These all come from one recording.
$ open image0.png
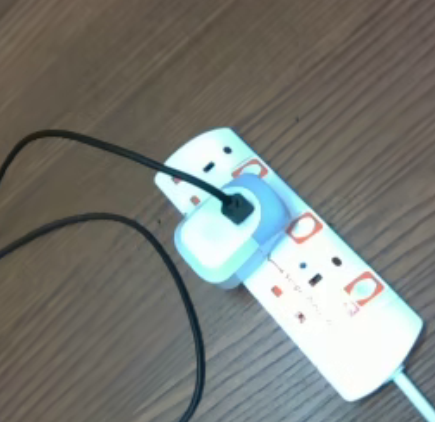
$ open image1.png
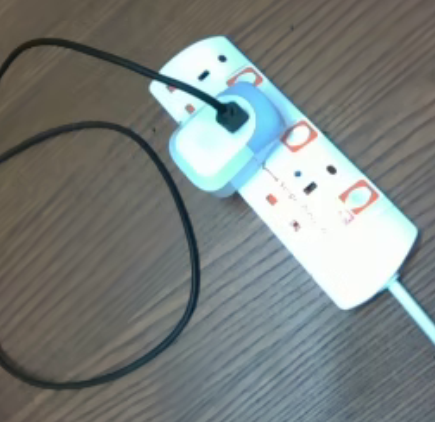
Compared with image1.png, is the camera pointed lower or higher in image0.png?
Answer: higher
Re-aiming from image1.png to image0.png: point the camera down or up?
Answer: up
